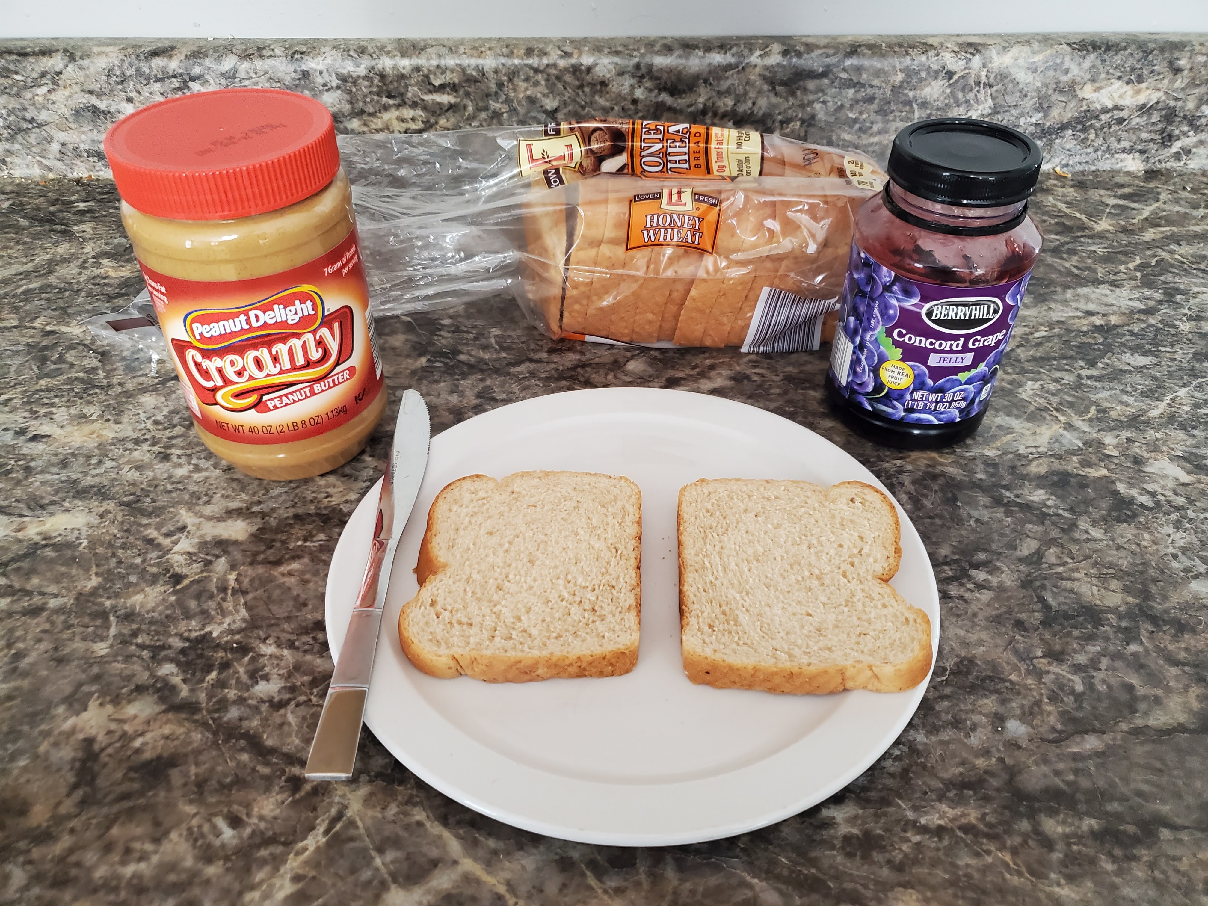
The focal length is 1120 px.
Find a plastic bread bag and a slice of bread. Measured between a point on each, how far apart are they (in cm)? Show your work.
Plastic bread bag: at (609, 229), depth: about 63.1 cm
Slice of bread: at (795, 590), depth: about 50.3 cm
Gap across the image: about 20.6 cm
Depth gap = 63.1 - 50.3 = 12.8 cm
Straight-line distance = sqrt(gap across the image^2 + depth gap^2) = sqrt(20.6^2 + 12.8^2) = 24.3 cm
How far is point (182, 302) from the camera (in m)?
0.49
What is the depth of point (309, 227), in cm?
49.7
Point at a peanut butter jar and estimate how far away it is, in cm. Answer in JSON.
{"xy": [254, 273], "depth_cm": 49.3}
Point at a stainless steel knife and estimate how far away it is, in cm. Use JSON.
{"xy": [371, 600], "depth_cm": 49.1}
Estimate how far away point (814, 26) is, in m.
0.76
